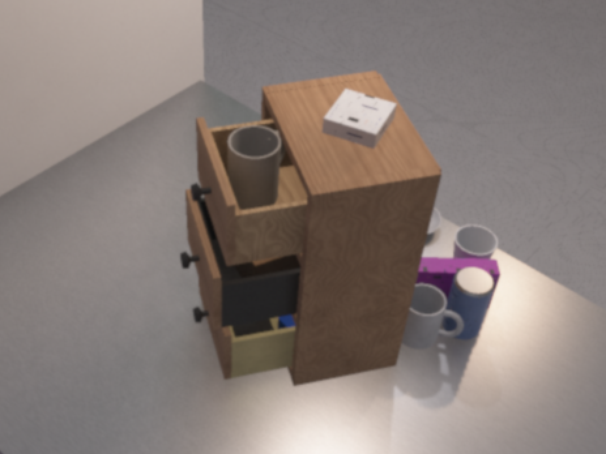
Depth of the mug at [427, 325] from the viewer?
1.43 m

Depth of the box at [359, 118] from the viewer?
1.19 m

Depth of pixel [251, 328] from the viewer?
1.45 m

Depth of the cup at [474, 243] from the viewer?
1.61 m

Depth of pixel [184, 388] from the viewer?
1.38 m

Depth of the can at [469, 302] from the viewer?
1.43 m

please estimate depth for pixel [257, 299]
1.26 m

